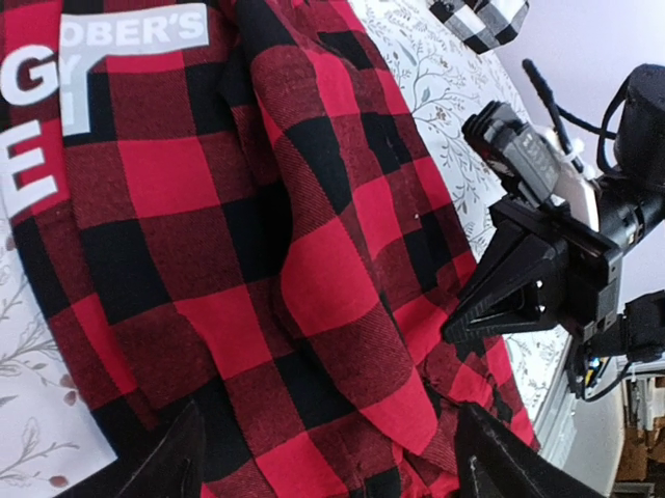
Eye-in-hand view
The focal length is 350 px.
If you want to line up with the red-and-black checked flannel shirt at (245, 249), is it a left or a right move?
Answer: left
Given the wrist camera frame, should the end effector be moved up or down to point directly at the red-and-black checked flannel shirt?
Answer: up
Report the distance the red-and-black checked flannel shirt lies ahead of the fingertips along the gripper's heading. (Unit: cm)
Answer: 7.4
